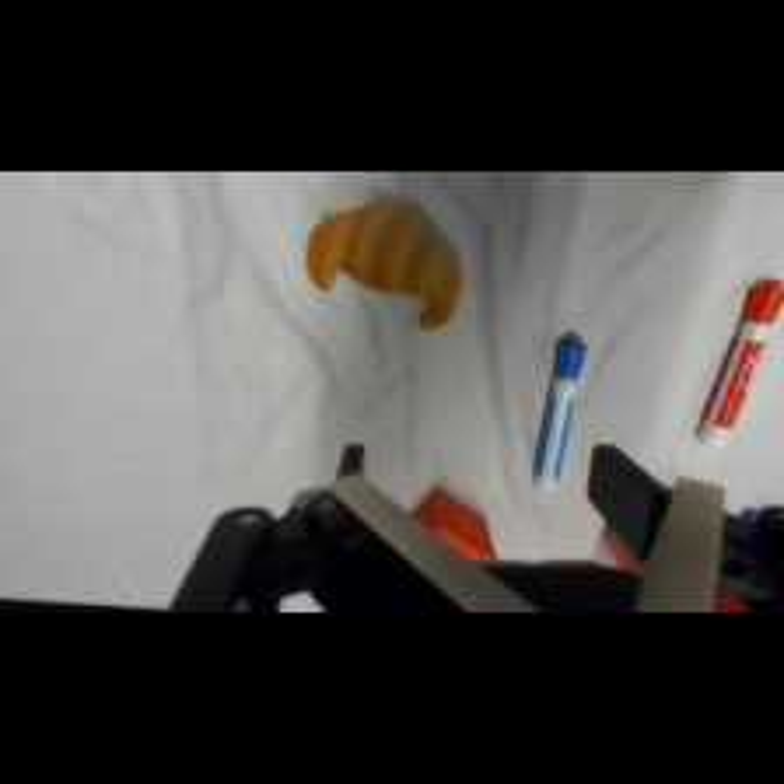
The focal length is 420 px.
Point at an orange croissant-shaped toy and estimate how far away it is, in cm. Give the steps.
Position in the image: (386, 246)
Opposite edges: (317, 228), (461, 284)
Span in the image = √((461 − 317)² + (284 − 228)²) = 155 px
Actual span ≈ 10.3 cm
Depth = focal length × actual span ÷ span in the image = 420 × 10.3 ÷ 155 = 27.9 cm
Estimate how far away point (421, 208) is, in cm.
28.6
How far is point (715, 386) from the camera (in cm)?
32.5
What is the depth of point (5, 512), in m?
0.381
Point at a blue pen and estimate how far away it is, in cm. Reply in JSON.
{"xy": [568, 358], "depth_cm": 31.2}
